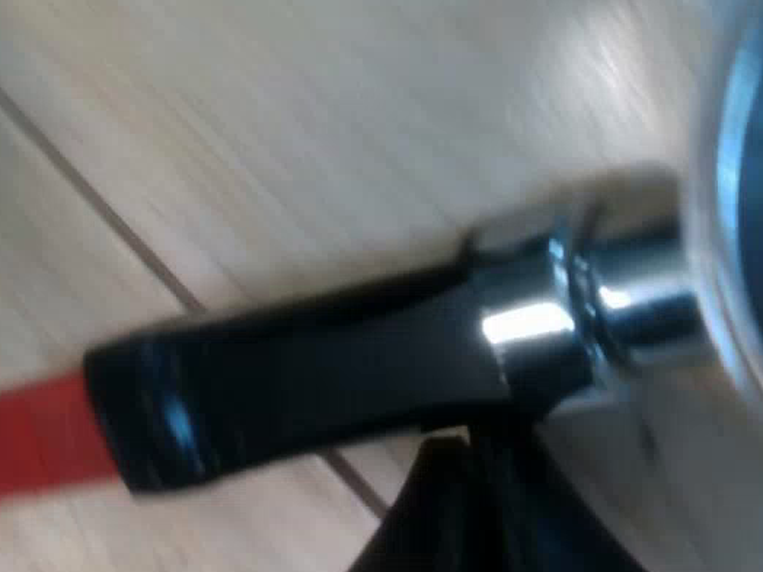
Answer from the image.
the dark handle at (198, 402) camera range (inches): 5
